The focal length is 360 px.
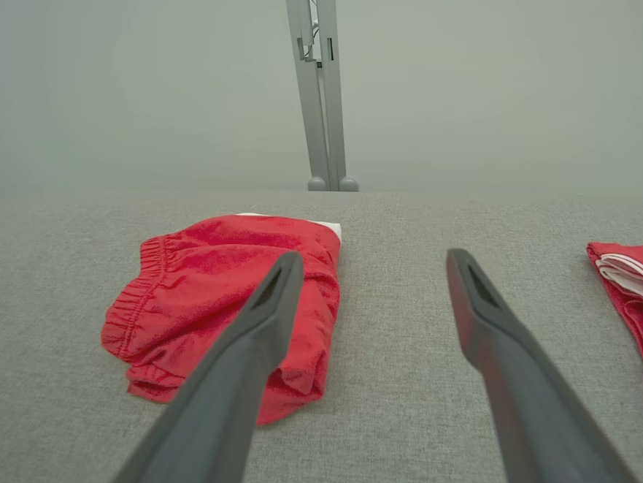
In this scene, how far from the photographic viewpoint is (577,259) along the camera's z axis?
1.003 ft

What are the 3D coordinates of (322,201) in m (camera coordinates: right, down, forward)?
(0.003, -0.049, 0.438)

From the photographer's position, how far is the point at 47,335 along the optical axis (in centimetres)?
29.8

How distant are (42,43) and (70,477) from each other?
81.0 centimetres

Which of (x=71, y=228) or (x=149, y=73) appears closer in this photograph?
(x=71, y=228)

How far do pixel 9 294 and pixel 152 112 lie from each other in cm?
51.0

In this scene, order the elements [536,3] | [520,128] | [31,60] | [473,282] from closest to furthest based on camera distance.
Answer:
[473,282] < [536,3] < [520,128] < [31,60]

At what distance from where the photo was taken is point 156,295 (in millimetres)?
245

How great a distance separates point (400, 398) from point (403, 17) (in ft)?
1.875

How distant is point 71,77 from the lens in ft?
2.426

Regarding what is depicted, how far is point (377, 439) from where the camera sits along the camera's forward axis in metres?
0.207

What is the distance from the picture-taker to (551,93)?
22.33 inches

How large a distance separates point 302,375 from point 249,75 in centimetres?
60.9

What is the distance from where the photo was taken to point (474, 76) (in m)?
0.580

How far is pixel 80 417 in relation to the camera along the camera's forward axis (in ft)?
0.792

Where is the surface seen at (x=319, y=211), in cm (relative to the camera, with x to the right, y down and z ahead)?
(-0.1, -3.4, 41.2)

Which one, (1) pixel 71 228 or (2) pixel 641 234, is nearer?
(2) pixel 641 234

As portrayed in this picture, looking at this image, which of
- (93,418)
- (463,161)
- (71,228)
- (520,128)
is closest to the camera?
(93,418)

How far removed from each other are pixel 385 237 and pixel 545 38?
0.464 m

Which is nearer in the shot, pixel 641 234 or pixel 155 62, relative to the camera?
pixel 641 234

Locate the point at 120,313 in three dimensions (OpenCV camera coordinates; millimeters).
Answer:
(-125, 45, 238)

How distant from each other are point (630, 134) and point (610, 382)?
587 mm

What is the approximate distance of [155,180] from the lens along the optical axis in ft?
2.785
